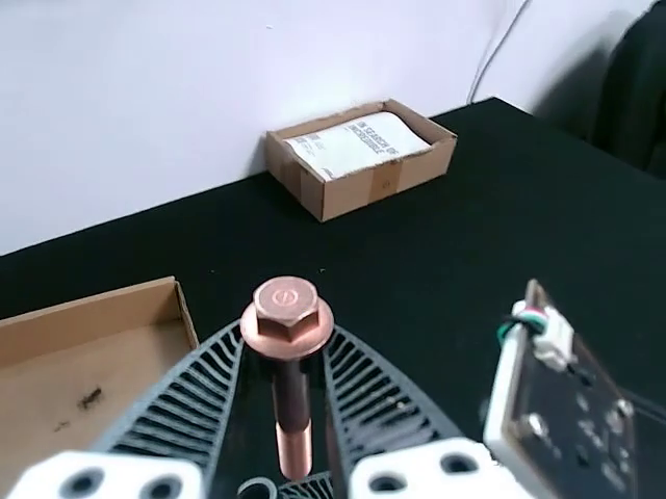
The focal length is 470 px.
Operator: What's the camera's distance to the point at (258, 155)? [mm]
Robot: 536
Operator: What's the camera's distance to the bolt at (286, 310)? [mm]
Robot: 107
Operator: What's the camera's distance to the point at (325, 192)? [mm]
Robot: 464
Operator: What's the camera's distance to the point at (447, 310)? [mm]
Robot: 415
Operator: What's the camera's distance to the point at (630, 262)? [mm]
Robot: 487
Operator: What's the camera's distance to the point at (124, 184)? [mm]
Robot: 456
